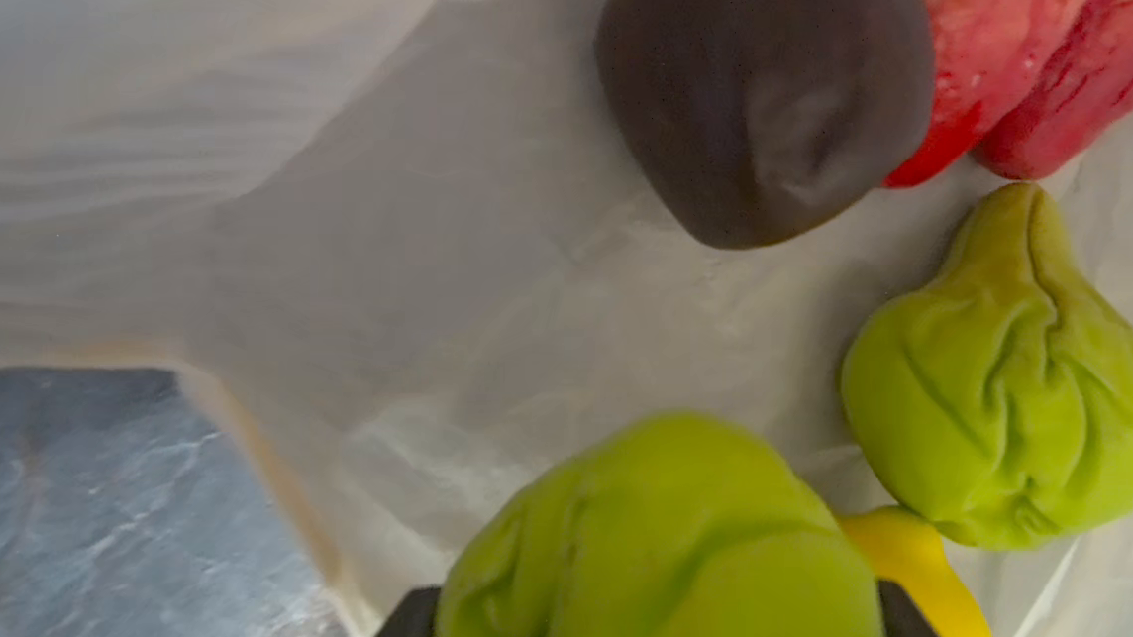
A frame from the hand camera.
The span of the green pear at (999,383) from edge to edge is 3 inches.
